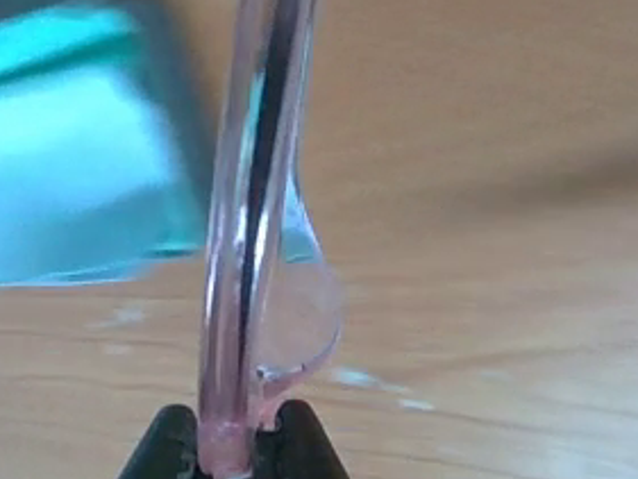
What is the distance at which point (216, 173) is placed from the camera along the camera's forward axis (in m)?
0.213

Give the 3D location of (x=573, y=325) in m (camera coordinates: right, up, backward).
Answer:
(0.049, -0.016, -0.181)

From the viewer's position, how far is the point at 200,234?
0.709 ft

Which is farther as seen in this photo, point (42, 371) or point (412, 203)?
point (42, 371)

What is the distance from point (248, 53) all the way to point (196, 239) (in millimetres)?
49

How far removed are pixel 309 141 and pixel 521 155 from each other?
0.050m

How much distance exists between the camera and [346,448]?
0.765 feet

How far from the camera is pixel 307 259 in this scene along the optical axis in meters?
0.214

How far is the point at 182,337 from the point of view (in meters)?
0.256

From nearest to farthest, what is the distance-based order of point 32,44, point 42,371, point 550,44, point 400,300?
1. point 550,44
2. point 400,300
3. point 32,44
4. point 42,371

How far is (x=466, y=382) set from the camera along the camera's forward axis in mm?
202

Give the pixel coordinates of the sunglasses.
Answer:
(257, 46)

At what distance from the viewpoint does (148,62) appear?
210 mm

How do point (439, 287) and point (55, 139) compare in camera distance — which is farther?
point (55, 139)

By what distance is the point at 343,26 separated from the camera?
0.184m

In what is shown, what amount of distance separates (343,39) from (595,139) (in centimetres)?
5.5

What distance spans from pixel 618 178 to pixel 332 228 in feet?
0.219

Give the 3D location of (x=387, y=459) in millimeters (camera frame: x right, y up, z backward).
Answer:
(16, -53, -226)
